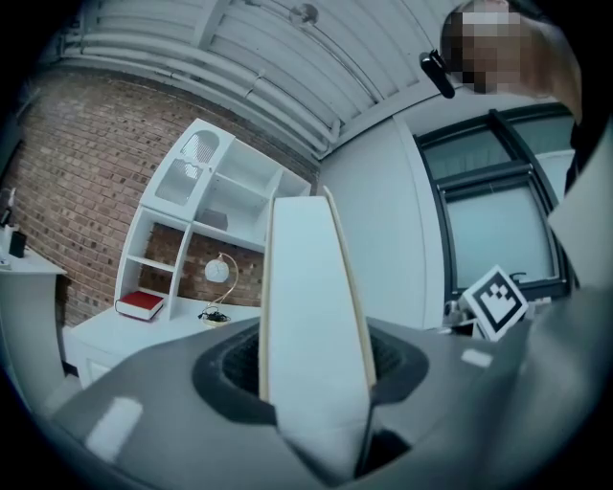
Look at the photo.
- Estimate the camera's range to the surface at (229, 282). Measure in centimeters. Format: JSON
- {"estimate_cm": 96.8}
- Let me know the depth of the surface at (270, 339). Measure in centimeters. Format: JSON
- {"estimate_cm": 7.1}
- Seen from the camera, which is farther off, the surface at (286, 200) or the book located at (309, 307)? Format: JSON
- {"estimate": "surface at (286, 200)"}
- From the camera, how far is the surface at (421, 318) in centimeters? Format: JSON
- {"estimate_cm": 58.9}
- the surface at (382, 155) vs the surface at (351, 360), which is further away
Format: JSON
- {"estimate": "surface at (382, 155)"}
- So how far away from us is the surface at (431, 287) in this picture in centimeters? Format: JSON
- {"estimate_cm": 59.6}
- Estimate how far the surface at (270, 339) lies from the book located at (309, 307) in the physical scene. Measure in centimeters. Format: JSON
- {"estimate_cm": 2.9}
- From the surface at (421, 318), how far is the surface at (229, 282) in centimeters? Format: JSON
- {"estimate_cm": 123.5}
